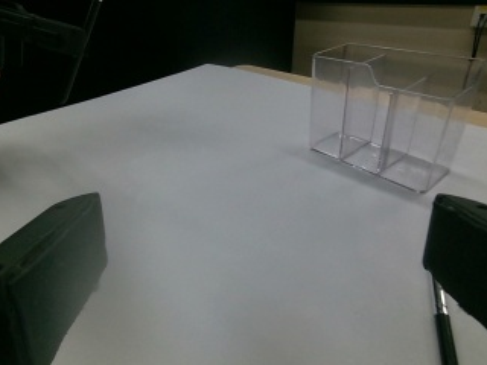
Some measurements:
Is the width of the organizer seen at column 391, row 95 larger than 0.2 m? No
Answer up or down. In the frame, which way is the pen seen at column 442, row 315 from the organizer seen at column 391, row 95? down
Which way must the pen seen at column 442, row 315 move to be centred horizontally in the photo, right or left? left
